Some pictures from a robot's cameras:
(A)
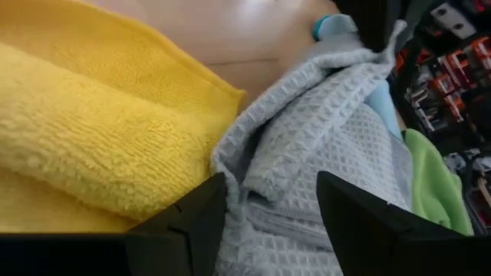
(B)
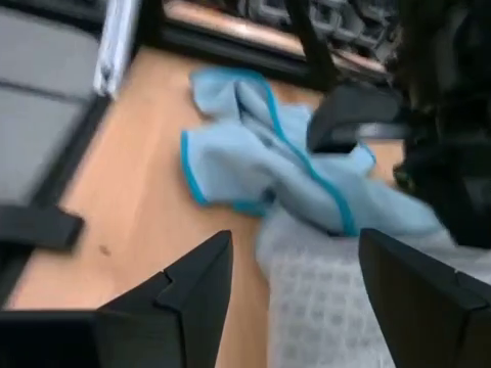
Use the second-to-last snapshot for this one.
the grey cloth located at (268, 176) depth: 0.107 m.
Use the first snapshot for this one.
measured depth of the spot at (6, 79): 0.065 m.
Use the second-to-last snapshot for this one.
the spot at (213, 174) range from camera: 0.105 m.
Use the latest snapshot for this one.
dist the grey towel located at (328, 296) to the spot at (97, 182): 0.163 m.
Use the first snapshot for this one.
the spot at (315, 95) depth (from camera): 0.126 m.
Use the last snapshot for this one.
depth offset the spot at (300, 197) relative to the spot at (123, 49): -0.090 m.
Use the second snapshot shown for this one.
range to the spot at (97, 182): 0.225 m.
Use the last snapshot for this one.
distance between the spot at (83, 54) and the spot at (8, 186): 0.182 m.
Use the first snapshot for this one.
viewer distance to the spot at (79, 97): 0.077 m.
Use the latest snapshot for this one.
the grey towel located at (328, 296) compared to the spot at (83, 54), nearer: The grey towel located at (328, 296).
